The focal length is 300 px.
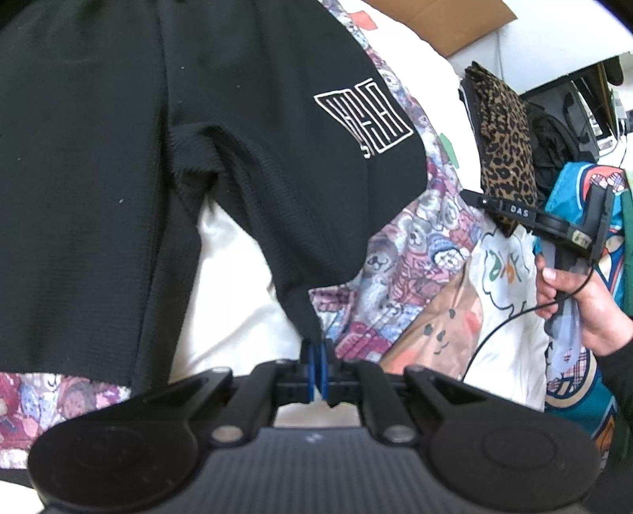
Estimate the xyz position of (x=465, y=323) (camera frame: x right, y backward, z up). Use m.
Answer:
(0.150, -0.258, -0.048)

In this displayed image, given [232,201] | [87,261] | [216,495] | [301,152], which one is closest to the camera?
[216,495]

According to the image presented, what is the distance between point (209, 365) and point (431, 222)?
22.1 centimetres

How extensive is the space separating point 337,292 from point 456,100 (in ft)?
1.382

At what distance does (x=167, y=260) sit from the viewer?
0.128 metres

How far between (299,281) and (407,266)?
0.102 m

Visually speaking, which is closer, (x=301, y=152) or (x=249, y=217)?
(x=249, y=217)

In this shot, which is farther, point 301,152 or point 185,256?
point 301,152

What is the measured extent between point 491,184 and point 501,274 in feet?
0.428

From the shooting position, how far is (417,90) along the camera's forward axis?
0.318 meters

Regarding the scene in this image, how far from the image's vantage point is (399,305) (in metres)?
0.211

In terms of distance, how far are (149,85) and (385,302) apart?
22.0cm

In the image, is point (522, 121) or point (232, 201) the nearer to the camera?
point (232, 201)

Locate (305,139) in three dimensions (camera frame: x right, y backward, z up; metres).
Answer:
(-0.007, -0.190, 0.097)

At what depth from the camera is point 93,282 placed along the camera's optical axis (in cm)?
10.7

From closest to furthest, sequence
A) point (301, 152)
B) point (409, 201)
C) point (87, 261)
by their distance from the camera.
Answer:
point (87, 261) → point (301, 152) → point (409, 201)

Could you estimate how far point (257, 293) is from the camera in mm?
160

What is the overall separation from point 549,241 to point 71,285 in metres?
0.398

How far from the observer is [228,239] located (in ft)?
0.515

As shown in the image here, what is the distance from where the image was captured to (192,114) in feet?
0.459

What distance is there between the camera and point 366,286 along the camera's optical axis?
0.201 metres

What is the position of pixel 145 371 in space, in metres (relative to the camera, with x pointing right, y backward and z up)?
(-0.079, -0.112, -0.045)

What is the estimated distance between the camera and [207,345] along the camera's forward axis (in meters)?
0.140
